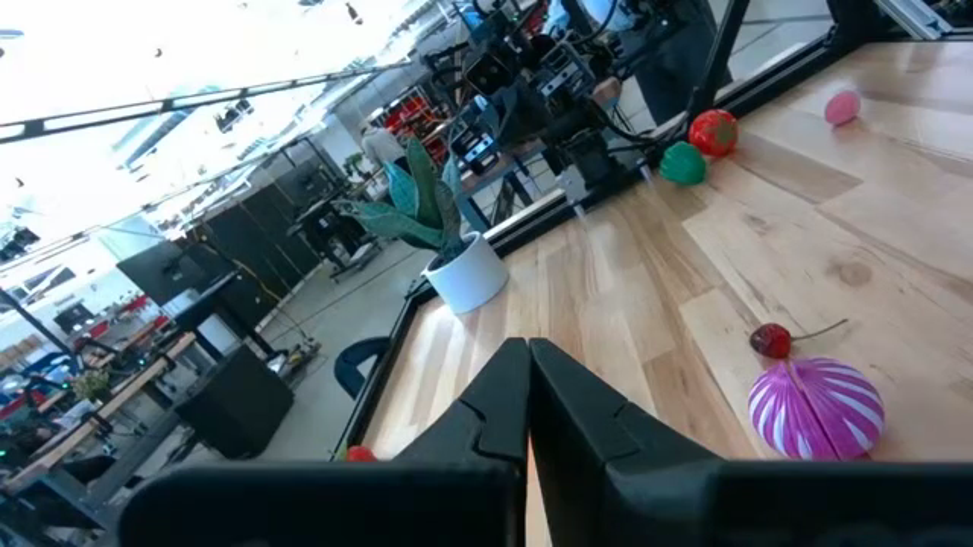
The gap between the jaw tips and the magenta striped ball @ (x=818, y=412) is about 18cm.
